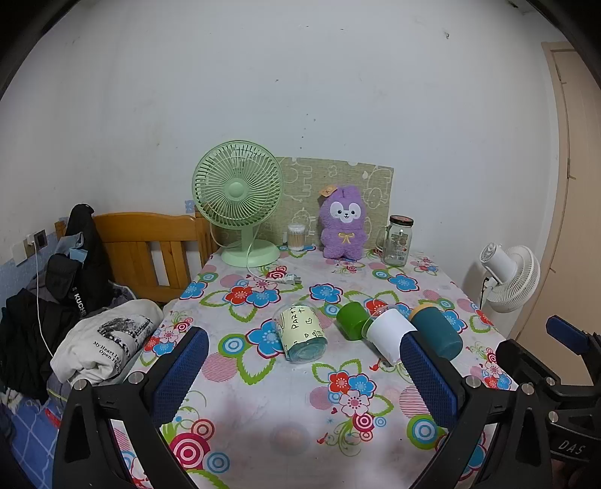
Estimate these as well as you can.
The camera is separated from the spot at pixel (307,134) by 24.5 inches.
From the viewpoint of this photo, the spot at pixel (235,94) is 21.8 inches away.
Relative to the camera, the spot at pixel (162,390) sits at a depth of 2.5 inches.
